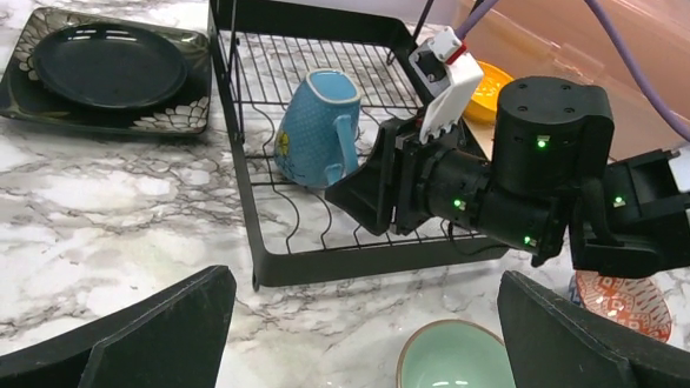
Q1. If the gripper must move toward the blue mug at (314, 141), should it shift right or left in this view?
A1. left

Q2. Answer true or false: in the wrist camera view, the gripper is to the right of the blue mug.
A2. true

